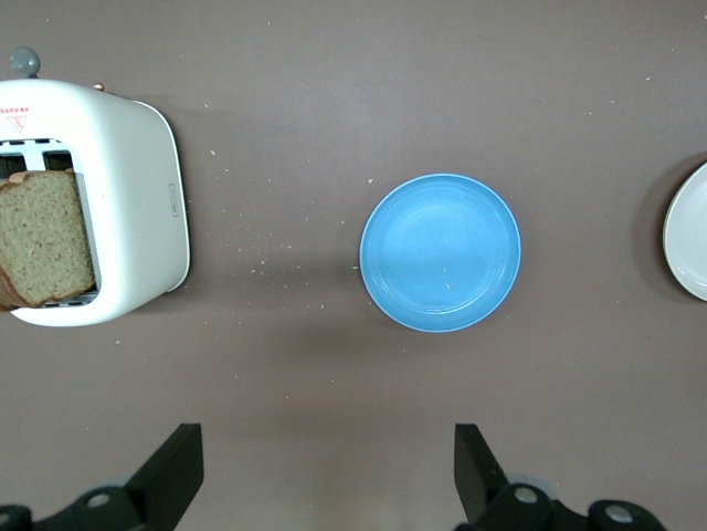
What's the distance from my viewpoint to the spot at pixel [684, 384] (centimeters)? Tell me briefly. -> The range from the camera to the spot at pixel [684, 384] is 58.8 centimeters.
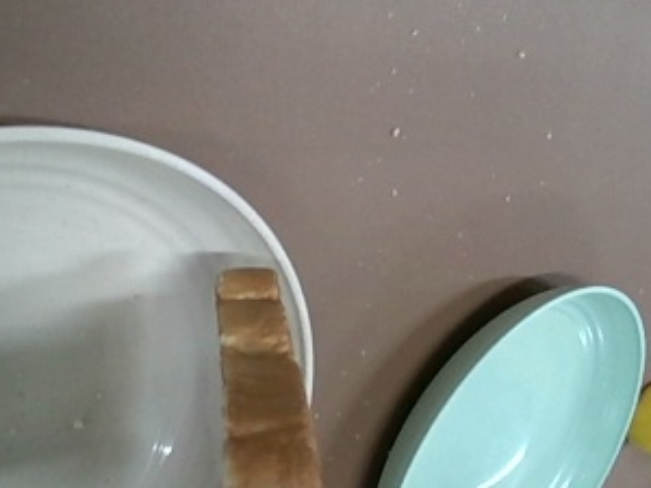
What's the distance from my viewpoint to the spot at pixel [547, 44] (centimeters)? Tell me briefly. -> The range from the camera to the spot at pixel [547, 44] is 34.9 centimeters.
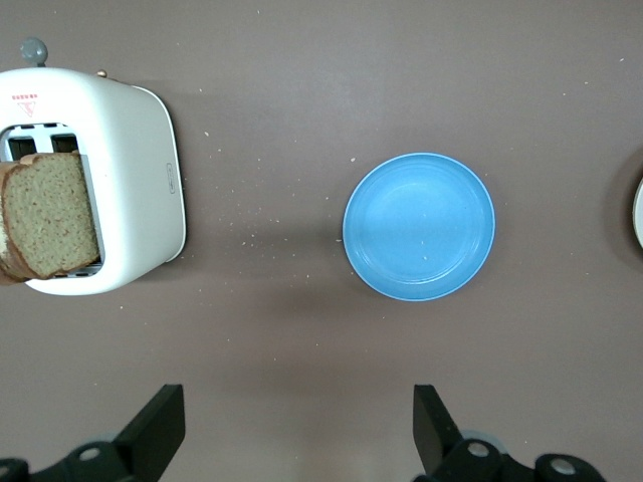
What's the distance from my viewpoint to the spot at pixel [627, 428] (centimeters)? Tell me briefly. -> The range from the camera to the spot at pixel [627, 428] is 59.5 centimeters.
